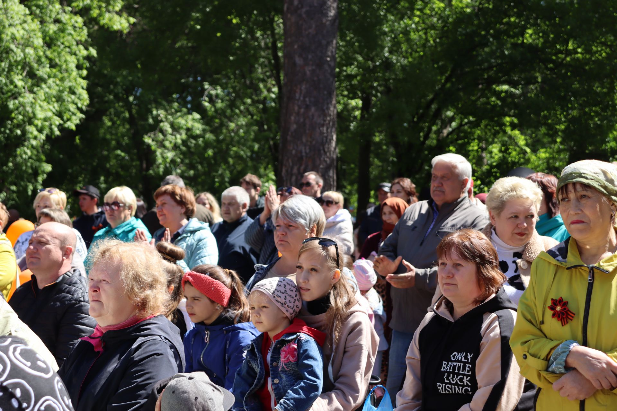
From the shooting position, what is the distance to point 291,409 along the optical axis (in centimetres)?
295

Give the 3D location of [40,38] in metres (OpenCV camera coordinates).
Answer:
(-5.44, -3.40, 12.57)

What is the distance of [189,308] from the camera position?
157 inches

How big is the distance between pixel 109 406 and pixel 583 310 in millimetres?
2054

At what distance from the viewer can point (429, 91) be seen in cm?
1428

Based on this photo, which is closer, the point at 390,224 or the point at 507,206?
the point at 507,206

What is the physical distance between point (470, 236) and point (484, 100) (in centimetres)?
1237

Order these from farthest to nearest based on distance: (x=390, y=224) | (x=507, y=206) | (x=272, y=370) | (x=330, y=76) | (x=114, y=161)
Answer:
(x=114, y=161) → (x=330, y=76) → (x=390, y=224) → (x=507, y=206) → (x=272, y=370)

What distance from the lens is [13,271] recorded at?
461 centimetres

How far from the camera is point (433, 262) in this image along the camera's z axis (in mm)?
4395

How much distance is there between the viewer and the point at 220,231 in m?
6.64

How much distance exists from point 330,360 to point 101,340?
114cm

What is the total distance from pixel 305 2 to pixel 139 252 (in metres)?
6.29

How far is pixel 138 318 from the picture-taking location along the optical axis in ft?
9.50

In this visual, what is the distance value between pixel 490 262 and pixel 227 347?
170cm

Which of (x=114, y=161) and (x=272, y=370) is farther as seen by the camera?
(x=114, y=161)

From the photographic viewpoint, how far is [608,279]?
266 centimetres

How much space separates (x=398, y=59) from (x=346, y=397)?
12314 millimetres

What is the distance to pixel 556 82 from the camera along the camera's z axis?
44.0 ft

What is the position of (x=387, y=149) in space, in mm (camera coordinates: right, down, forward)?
(2467, -1763, 19359)

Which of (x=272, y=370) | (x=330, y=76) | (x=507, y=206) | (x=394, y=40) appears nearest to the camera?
(x=272, y=370)

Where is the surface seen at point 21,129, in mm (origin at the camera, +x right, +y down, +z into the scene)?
(-5952, -1575, 12836)

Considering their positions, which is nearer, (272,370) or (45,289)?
(272,370)
